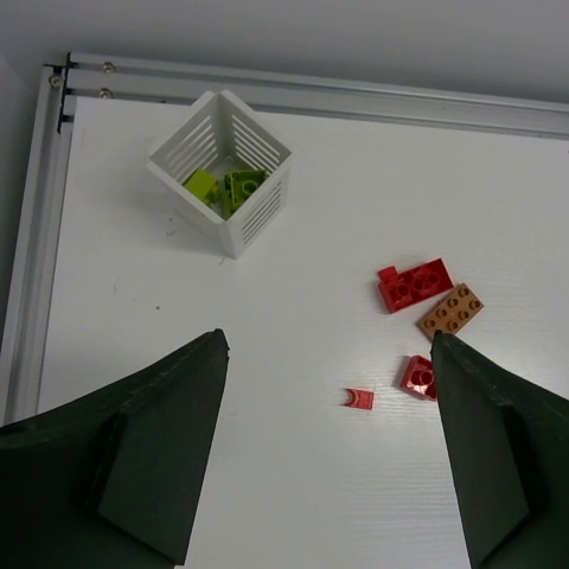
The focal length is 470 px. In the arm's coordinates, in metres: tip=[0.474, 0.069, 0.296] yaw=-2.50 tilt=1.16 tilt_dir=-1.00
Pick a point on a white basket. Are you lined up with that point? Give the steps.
White basket: pixel (221, 136)
Spot straight below the gripper: (290, 392)
Gap right in the image ≈ -0.068 m
Gap up in the image ≈ 0.216 m
Image right, in the arm's axes = (cos(yaw), sin(yaw)) = (cos(-2.50), sin(-2.50)) = (-0.801, -0.598)
Image up, in the arm's axes = (-sin(yaw), cos(yaw)) = (0.598, -0.801)
Move = gap right * image right + gap up * image up = -0.068 * (-0.801, -0.598) + 0.216 * (0.598, -0.801) = (0.184, -0.132) m
New position = tip + move = (0.474, 0.069) + (0.184, -0.132) = (0.658, -0.063) m
Distance to move = sqrt(0.184^2 + (-0.132)^2) = 0.226 m
Lined up (within 0.02 m)? 0.226 >= 0.02, so no
